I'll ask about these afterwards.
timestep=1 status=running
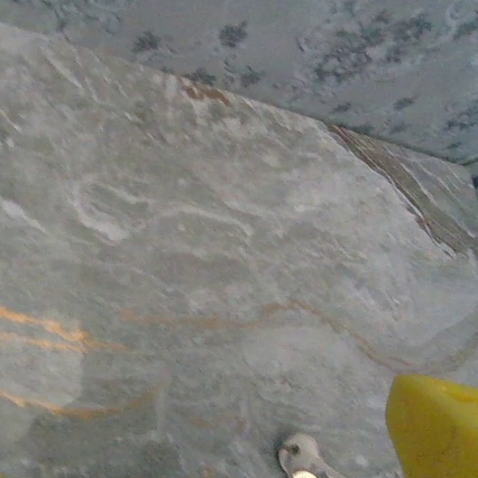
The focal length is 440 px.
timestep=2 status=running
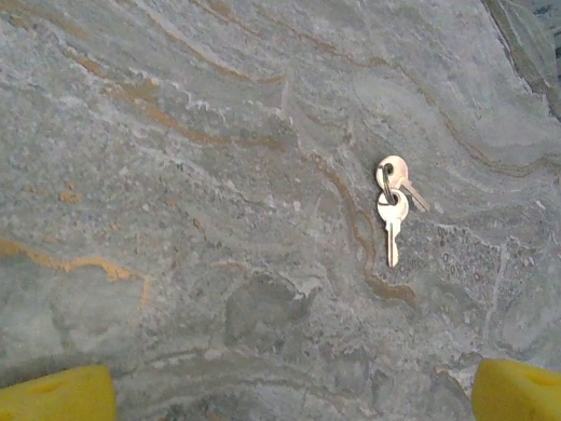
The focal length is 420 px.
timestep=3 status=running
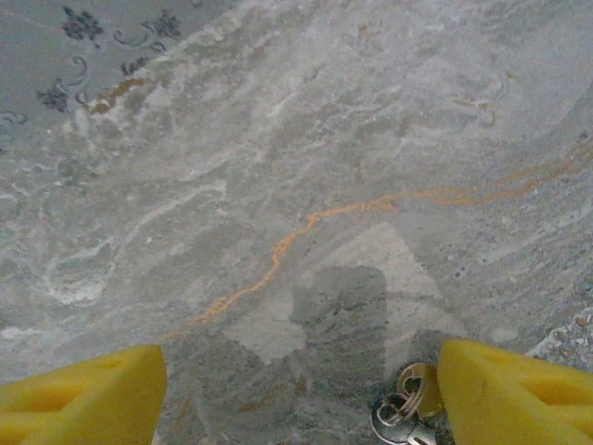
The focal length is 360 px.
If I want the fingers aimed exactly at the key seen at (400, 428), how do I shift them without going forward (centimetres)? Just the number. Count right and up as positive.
+2.8, -2.3
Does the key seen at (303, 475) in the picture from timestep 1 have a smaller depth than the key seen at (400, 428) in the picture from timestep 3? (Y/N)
N
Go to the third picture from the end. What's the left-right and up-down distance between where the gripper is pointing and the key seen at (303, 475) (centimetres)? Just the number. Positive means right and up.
+4.0, -6.3
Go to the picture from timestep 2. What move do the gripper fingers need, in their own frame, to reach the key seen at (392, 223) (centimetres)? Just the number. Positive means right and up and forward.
+4.0, +0.1, +8.1
